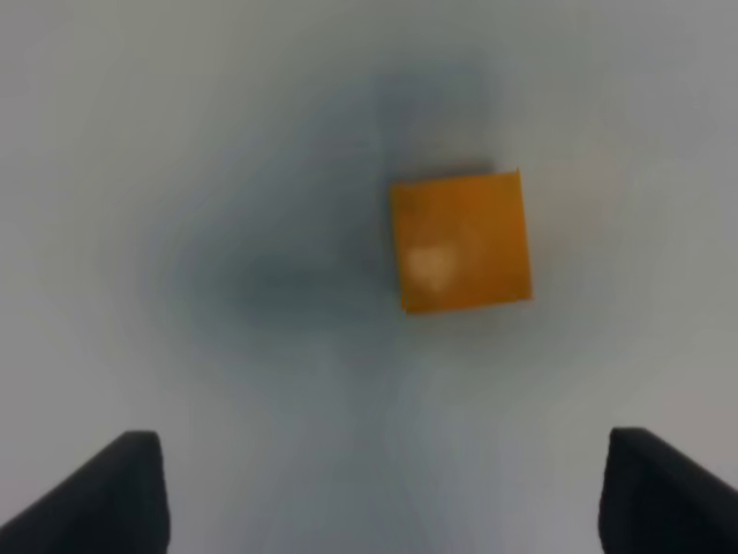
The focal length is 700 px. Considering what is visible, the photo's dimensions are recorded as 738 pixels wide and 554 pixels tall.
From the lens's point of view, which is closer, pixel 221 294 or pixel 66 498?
pixel 66 498

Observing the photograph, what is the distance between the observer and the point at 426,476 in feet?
0.865

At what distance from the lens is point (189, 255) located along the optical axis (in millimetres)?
256

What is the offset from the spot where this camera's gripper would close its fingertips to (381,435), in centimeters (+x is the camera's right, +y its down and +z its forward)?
(-0.1, 2.8, 13.8)

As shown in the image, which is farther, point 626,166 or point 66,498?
point 626,166

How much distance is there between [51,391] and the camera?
26.1 centimetres

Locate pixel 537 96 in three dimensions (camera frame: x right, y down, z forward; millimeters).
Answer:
(58, -66, 251)

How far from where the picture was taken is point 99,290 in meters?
0.257

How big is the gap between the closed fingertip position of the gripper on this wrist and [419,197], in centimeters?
10.9

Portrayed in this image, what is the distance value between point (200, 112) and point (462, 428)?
0.150 meters

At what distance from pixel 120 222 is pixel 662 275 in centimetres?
19.8

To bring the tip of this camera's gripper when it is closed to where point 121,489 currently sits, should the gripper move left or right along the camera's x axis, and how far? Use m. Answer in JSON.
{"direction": "left", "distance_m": 0.042}

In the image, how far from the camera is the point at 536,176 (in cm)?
25.3

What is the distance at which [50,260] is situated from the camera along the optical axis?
10.09 inches

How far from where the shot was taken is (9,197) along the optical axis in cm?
25.4

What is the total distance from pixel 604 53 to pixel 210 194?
0.489ft

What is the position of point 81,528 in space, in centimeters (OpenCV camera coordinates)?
(-4.0, 3.4, 9.7)

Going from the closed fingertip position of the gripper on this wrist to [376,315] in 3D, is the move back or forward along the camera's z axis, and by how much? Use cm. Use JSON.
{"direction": "forward", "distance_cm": 13.4}

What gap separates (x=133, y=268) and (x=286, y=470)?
3.69 inches

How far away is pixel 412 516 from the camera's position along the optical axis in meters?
0.265

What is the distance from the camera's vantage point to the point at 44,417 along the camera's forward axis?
0.261 metres

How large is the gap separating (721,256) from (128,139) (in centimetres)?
21.8

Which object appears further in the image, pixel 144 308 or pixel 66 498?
pixel 144 308

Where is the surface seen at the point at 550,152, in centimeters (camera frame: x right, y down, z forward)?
(6.3, -4.6, 25.2)

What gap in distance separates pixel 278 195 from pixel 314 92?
3.9 cm
